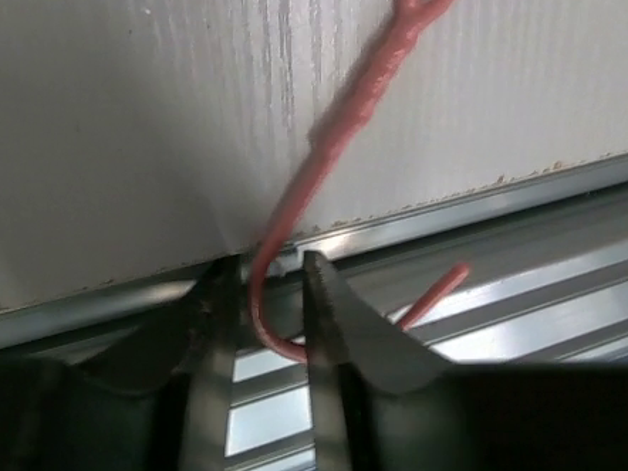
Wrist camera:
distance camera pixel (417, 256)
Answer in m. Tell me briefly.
Judging by eye, pixel (417, 256) is 0.155 metres from the camera.
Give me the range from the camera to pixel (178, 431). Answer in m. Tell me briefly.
Pixel (178, 431) lies at roughly 0.071 metres from the camera.
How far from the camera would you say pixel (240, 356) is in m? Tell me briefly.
From the lens, pixel (240, 356) is about 0.145 metres away.
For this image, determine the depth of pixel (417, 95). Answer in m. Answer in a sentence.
The estimated depth of pixel (417, 95) from the camera is 0.127 metres.
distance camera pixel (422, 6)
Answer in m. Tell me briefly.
Measured from the camera, pixel (422, 6) is 0.114 metres away.
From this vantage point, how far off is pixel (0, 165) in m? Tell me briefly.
Pixel (0, 165) lies at roughly 0.097 metres from the camera.
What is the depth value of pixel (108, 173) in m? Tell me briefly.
The range from the camera to pixel (108, 173) is 0.107 metres.
